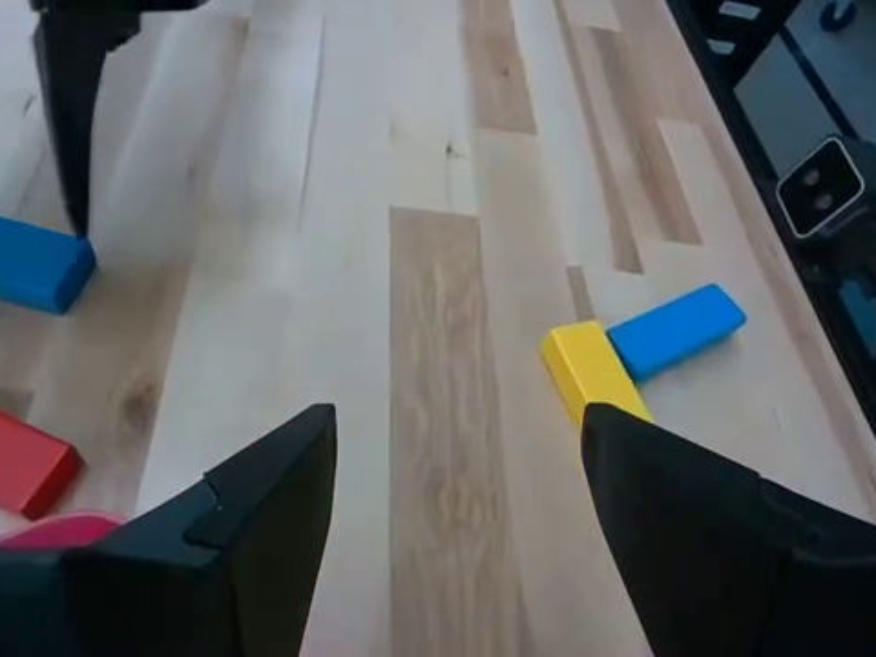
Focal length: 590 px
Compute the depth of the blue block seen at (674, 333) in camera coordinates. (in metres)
Estimated at 0.266 m.
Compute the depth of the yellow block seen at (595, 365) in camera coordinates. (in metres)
Estimated at 0.247 m.
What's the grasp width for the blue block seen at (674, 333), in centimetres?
Something like 2.8 cm.
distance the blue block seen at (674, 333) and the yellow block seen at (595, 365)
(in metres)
approx 0.048 m
